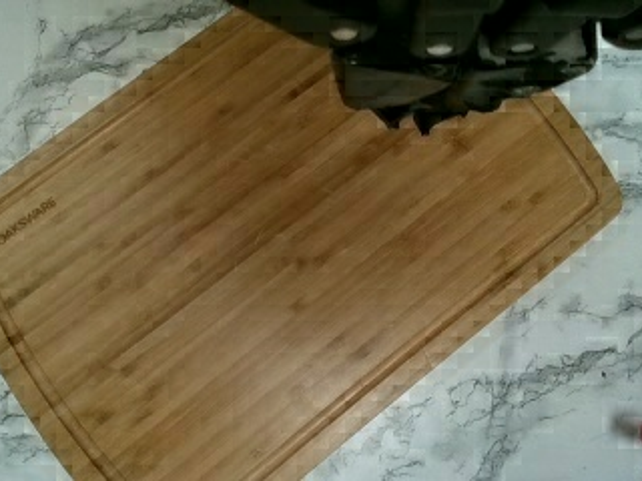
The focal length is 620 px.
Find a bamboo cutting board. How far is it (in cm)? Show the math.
Position in the image: (265, 261)
Endpoints: (154, 67), (394, 398)
Size in the image = sqrt((394 - 154)^2 + (398 - 67)^2) = 409 px
Physical size: about 29.3 cm
Distance = focal length * physical size / size in the image = 620 * 29.3 / 409 = 44.4 cm
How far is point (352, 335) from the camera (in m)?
0.414
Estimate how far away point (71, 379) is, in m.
0.416
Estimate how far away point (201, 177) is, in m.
0.442
